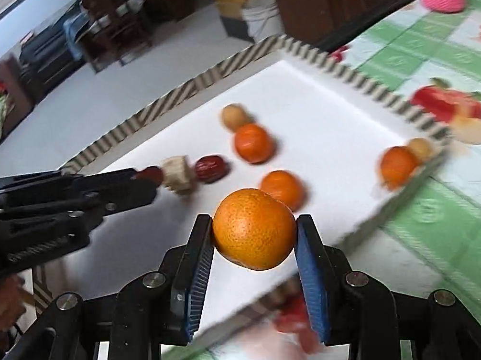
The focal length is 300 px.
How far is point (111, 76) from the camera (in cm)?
285.2
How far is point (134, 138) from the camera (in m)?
0.30
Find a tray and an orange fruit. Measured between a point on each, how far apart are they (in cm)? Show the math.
Tray: at (332, 121), depth ≈ 25.5 cm
Orange fruit: at (252, 228), depth ≈ 10.6 cm
Difference across the image ≈ 9.1 cm
Depth difference = 25.5 - 10.6 = 14.9 cm
Distance = √(difference across the image² + depth difference²) = √(9.1² + 14.9²) = 17.5 cm
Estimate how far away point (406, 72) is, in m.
0.28
